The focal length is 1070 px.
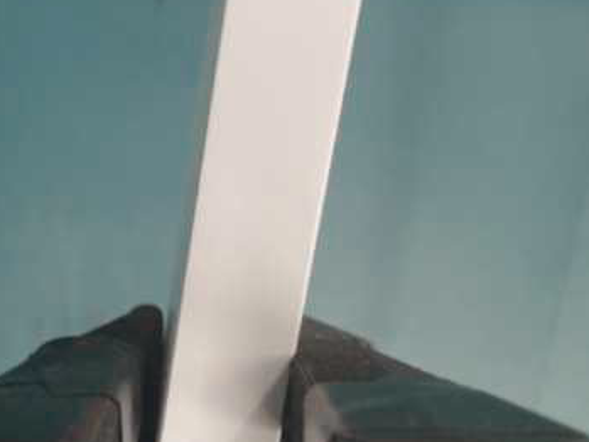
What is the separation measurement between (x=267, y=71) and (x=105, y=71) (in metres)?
0.348

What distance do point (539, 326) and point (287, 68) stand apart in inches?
15.82

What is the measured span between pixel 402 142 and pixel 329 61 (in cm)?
35.9

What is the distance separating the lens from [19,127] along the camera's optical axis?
1.505 feet

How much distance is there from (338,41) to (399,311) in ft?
1.240

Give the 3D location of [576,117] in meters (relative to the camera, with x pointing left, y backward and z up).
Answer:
(-0.124, -0.485, 0.045)

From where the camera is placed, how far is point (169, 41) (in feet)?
1.506

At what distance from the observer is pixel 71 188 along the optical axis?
466 millimetres

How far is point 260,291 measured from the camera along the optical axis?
12.9cm

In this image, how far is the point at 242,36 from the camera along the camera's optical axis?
12.1 centimetres

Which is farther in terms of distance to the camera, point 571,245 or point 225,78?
point 571,245

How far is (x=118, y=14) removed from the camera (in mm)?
455

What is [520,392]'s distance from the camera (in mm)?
508

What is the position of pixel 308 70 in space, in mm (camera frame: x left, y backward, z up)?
(-1, -124, 17)

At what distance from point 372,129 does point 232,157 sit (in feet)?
1.169

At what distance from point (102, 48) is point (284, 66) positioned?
348 millimetres

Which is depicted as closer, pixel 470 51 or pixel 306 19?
pixel 306 19

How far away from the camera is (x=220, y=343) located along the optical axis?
130mm

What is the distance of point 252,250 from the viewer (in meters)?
0.128

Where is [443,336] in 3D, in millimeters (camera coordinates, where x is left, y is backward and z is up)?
(-68, -499, -53)
